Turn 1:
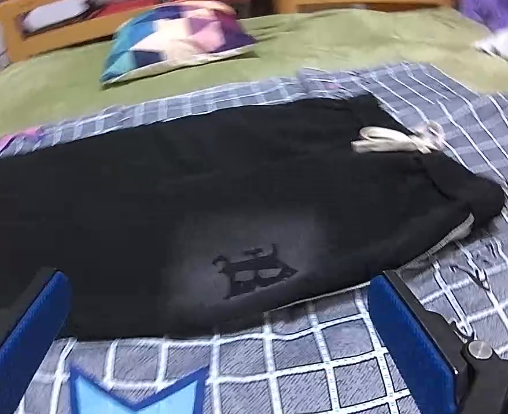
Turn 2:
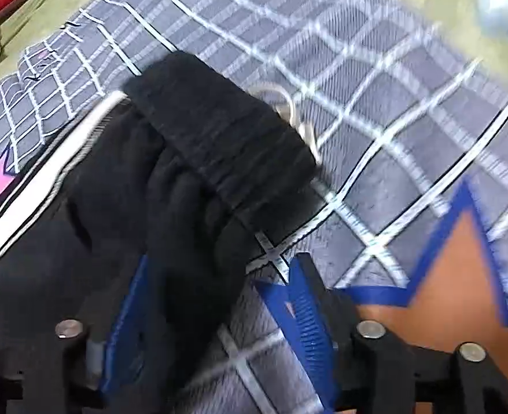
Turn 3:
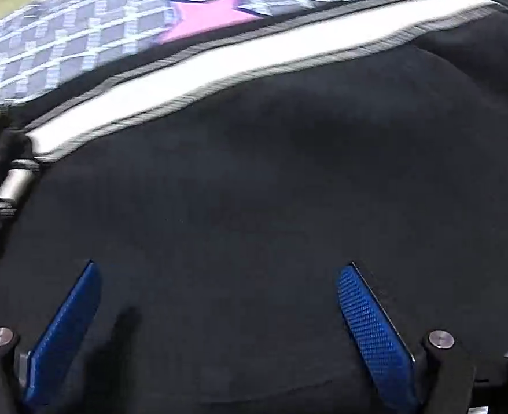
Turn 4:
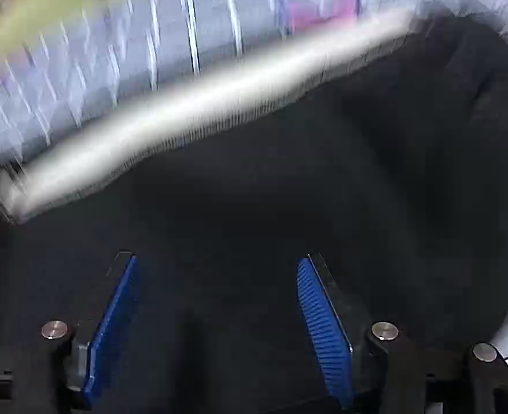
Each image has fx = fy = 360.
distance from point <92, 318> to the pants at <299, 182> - 0.122 m
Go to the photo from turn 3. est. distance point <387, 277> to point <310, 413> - 0.060 m
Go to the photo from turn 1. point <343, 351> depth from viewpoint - 0.264 m
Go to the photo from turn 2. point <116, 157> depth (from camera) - 0.186 m
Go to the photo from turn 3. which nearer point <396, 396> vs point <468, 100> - point <396, 396>
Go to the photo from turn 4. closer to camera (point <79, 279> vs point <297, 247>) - point <297, 247>
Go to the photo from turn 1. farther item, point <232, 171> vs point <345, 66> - point <345, 66>
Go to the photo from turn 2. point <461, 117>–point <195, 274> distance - 0.163 m
